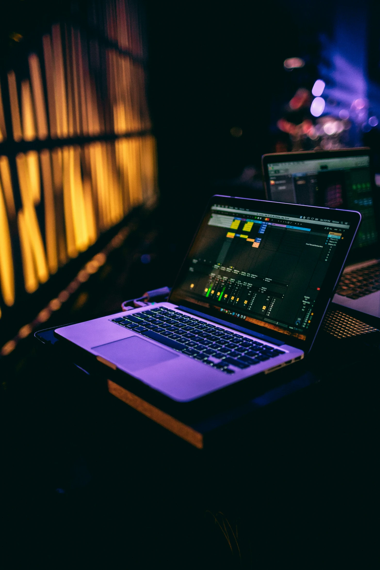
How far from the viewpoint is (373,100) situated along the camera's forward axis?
6.11 meters

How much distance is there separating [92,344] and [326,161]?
0.87 metres

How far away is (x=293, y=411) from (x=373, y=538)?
0.44 m

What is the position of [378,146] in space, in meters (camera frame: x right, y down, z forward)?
(1.66, -1.22, 3.62)

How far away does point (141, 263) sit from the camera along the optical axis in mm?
1815

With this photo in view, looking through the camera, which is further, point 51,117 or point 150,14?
point 150,14

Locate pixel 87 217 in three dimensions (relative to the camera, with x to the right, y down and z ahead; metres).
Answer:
(-0.92, -0.61, 3.70)

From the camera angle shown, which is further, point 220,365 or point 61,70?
point 61,70

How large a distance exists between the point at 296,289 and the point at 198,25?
584cm

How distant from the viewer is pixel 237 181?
3879 mm

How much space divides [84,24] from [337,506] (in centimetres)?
397

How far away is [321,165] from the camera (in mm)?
1188

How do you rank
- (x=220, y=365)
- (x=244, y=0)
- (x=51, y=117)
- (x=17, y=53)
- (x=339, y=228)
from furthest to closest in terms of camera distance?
(x=244, y=0), (x=51, y=117), (x=17, y=53), (x=339, y=228), (x=220, y=365)

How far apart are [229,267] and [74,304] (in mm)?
2368

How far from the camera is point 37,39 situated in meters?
2.61

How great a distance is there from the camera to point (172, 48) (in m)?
5.73

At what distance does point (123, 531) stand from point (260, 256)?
2.53ft

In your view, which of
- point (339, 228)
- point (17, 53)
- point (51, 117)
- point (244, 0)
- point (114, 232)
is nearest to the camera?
point (339, 228)

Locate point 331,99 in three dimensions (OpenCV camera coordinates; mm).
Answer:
(2222, -2917, 6422)

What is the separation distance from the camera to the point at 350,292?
106 centimetres

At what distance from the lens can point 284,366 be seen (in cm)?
69

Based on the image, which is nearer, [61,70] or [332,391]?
[332,391]

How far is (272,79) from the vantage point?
5906 mm
